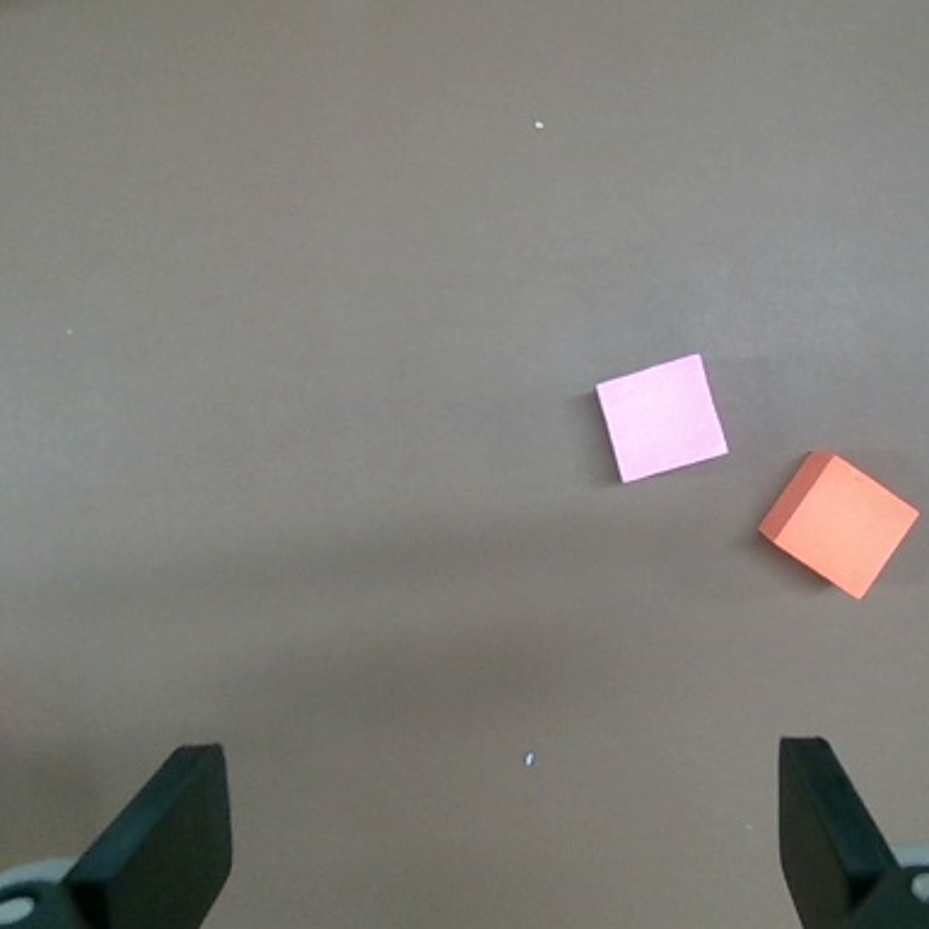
Question: would 0.21 meters of forward travel leave the gripper short of the orange block
Reply YES or NO.
Answer: YES

Question: What's the horizontal offset of the orange block from the tool tip in this view (m)?
Answer: Maybe 0.172 meters right.

